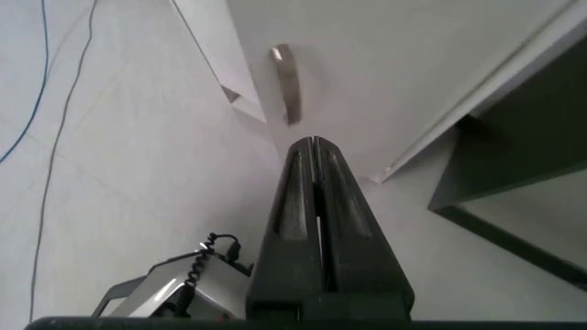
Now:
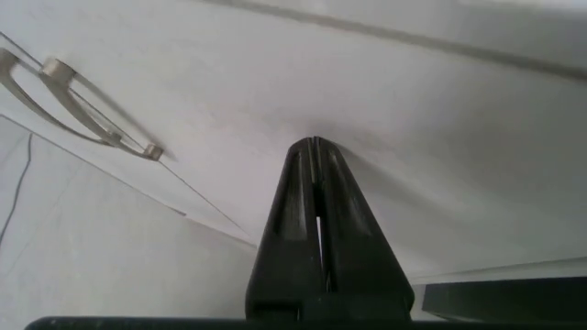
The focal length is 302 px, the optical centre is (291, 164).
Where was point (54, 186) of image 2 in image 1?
[112, 63]
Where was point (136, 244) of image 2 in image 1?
[185, 121]
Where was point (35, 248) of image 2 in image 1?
[96, 114]
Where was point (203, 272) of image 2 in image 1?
[242, 151]
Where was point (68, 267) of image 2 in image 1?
[125, 132]
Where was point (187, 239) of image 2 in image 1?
[231, 123]
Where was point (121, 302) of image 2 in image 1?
[170, 166]
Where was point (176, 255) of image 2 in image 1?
[220, 134]
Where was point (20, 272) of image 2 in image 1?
[84, 131]
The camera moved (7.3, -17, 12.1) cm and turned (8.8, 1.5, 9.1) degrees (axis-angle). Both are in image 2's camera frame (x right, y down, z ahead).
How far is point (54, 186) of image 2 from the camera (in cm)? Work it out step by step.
In image 1: (112, 63)
Lens distortion: small
Without the rotation = (112, 63) rotated by (-8.8, -1.5, -9.1) degrees = (97, 140)
Parallax in y = 140 - 186 = -46 px
Pixels from centre = 140 - 164 = -24 px
Depth = (focal length × move down - pixels from centre × move ahead) / parallax = (302 × (-17) - (-24) × 12.1) / (-46) = (-5134 - (-290.4)) / (-46) = -4843.6 / (-46) = 105.3 cm
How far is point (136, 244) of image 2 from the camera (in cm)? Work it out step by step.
In image 1: (185, 121)
Lens distortion: small
Without the rotation = (185, 121) rotated by (-8.8, -1.5, -9.1) degrees = (175, 185)
Parallax in y = 185 - 244 = -59 px
Pixels from centre = 185 - 164 = 21 px
Depth = (focal length × move down - pixels from centre × move ahead) / parallax = (302 × (-17) - 21 × 12.1) / (-59) = (-5134 - 254.1) / (-59) = -5388.1 / (-59) = 91.3 cm
